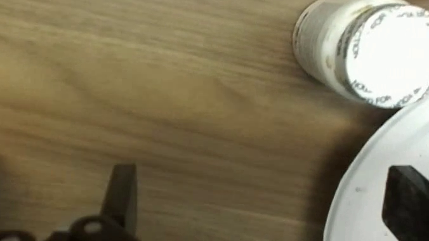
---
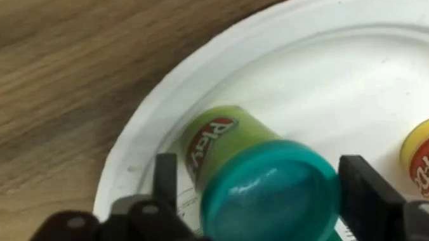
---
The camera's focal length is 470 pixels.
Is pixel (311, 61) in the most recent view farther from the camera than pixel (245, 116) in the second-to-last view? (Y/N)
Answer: N
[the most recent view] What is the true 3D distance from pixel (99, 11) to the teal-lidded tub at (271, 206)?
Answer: 9.4 centimeters
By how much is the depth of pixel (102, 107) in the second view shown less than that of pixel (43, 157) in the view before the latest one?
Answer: 8.6 centimeters
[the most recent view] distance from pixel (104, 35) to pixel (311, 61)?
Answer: 8.5 centimeters
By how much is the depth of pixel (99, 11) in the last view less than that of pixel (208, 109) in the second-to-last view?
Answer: 10.1 centimeters
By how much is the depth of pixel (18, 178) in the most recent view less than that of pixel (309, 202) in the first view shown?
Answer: 9.4 centimeters
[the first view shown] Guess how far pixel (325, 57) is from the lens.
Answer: 20.4 centimeters
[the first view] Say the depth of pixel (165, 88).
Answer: 26.7 centimeters
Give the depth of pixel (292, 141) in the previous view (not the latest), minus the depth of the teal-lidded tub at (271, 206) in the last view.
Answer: 11.7 centimeters
